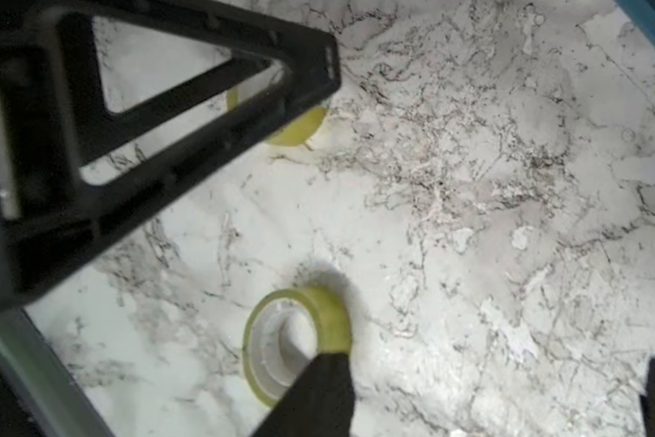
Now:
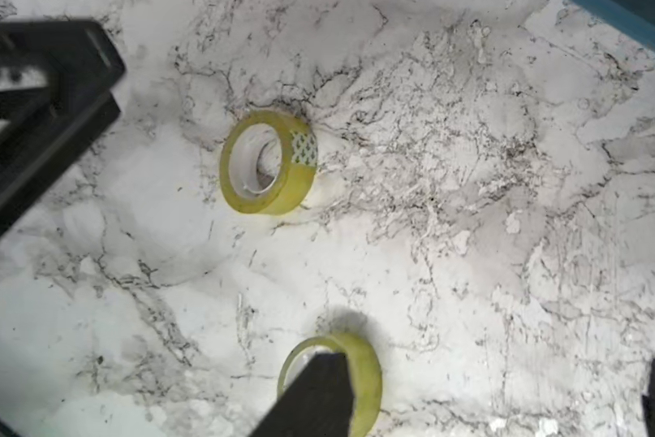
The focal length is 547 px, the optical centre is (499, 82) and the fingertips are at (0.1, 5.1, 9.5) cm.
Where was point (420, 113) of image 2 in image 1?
[447, 87]
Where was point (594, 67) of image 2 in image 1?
[650, 98]
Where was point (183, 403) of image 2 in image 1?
[154, 300]
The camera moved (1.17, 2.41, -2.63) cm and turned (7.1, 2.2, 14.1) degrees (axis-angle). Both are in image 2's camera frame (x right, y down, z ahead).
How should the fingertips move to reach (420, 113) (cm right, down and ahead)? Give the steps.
In image 1: (447, 87)
Lens distortion: small
Without the rotation = (447, 87) rotated by (-7.1, -2.2, -14.1) degrees = (436, 170)
Disparity in y = 170 - 113 = 57 px
Pixels from centre = 170 - 82 = 88 px
Depth = (focal length * move down - pixels from centre * move ahead) / disparity = (547 * 2.41 - 88 * (-2.63)) / 57 = (1318.27 - (-231.44)) / 57 = 1549.71 / 57 = 27.2 cm
Right of the camera = (x - centre x) * depth / focal length = (420 - 499) * 27.2 / 547 = -3.9 cm
Down from the camera = (y - centre y) * depth / focal length = (113 - 82) * 27.2 / 547 = 1.5 cm
Offset = (right, down, depth) - fingertips = (-3.9, 1.5, 27.2) - (0.1, 5.1, 9.5) = (-4.0, -3.6, 17.7) cm
Between the fingers? no
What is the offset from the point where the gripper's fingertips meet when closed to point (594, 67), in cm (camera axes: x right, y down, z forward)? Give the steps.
In image 1: (650, 98)
Lens distortion: small
Without the rotation = (650, 98) rotated by (-7.1, -2.2, -14.1) degrees = (636, 130)
Disparity in y = 130 - 67 = 63 px
Pixels from centre = 130 - 82 = 48 px
Depth = (focal length * move down - pixels from centre * move ahead) / disparity = (547 * 2.41 - 48 * (-2.63)) / 63 = (1318.27 - (-126.24)) / 63 = 1444.51 / 63 = 22.9 cm
Right of the camera = (x - centre x) * depth / focal length = (594 - 499) * 22.9 / 547 = 4.0 cm
Down from the camera = (y - centre y) * depth / focal length = (67 - 82) * 22.9 / 547 = -0.6 cm
Offset = (right, down, depth) - fingertips = (4.0, -0.6, 22.9) - (0.1, 5.1, 9.5) = (3.9, -5.7, 13.4) cm
Between the fingers? no
